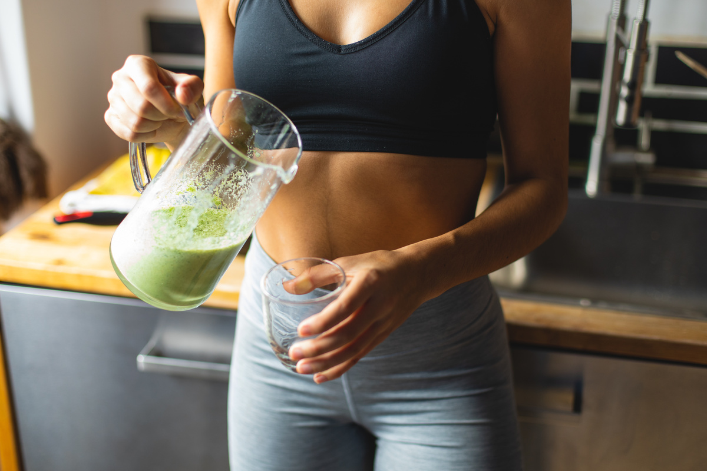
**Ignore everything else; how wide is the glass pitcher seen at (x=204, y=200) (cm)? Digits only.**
13.9

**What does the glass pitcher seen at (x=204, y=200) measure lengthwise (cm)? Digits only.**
22.5

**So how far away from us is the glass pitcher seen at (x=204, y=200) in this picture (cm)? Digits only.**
80.6

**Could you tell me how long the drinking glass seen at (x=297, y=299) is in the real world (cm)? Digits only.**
9.3

